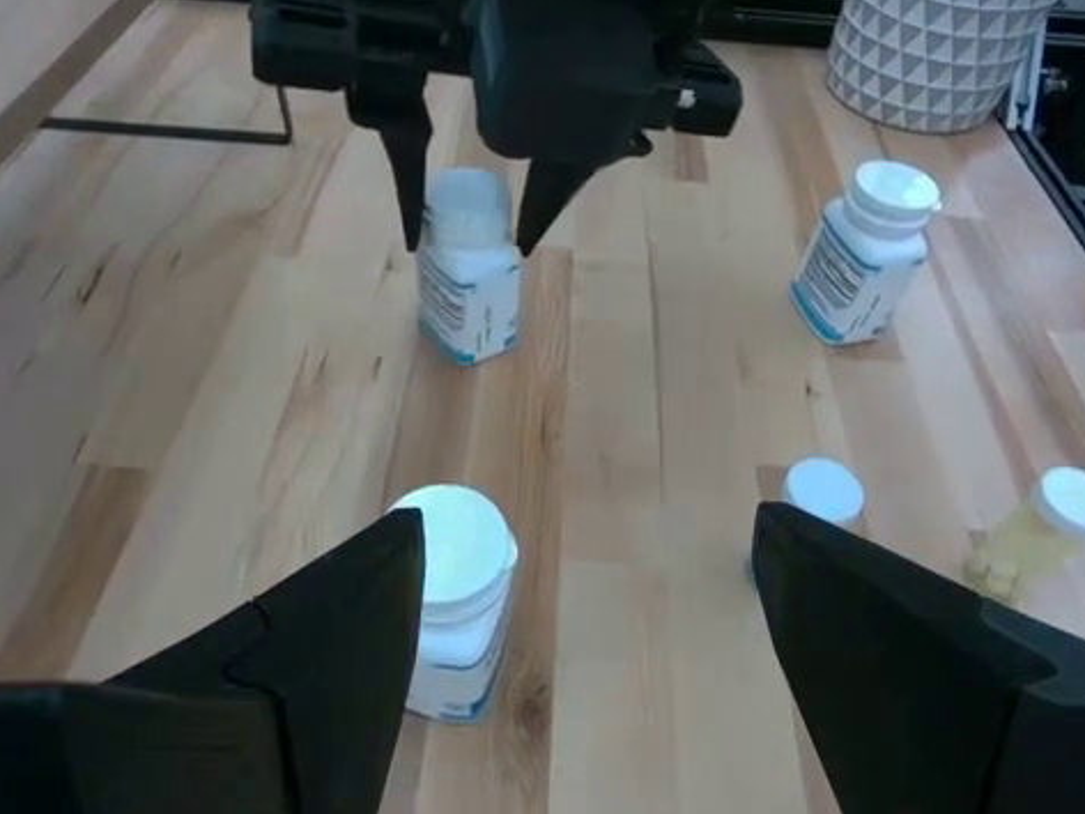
**Question:** Sliding the white bottle at 867,249 straight sideways out of the frame, which way is the shorter trip, right or left?
**Answer:** Right

**Question:** If this picture were rotated 180 degrees, would the white bottle at 867,249 end up to the left or right of the small pale bottle at 1060,520?
**Answer:** Right

**Question:** If a robot cleared objects in order of distance from the camera, nearest first, would the small white-capped medicine bottle at 463,527 be cleared before the white bottle at 867,249?
**Answer:** Yes

**Question:** If a photographer sorted just the white bottle at 867,249 and the small white-capped medicine bottle at 463,527 into near and far layers, would the white bottle at 867,249 go in the background or the foreground?
**Answer:** The background

**Question:** If the image were displayed upside down on a monitor, which of the white bottle at 867,249 or the small white-capped medicine bottle at 463,527 would a viewer see further down the screen?
**Answer:** The white bottle

**Question:** Plotting raw top-origin pixel (x, y) centers on a standard y-up chart, which point sits nearer the chart's bottom, the small white-capped medicine bottle at 463,527 or the white bottle at 867,249?
**Answer:** The white bottle

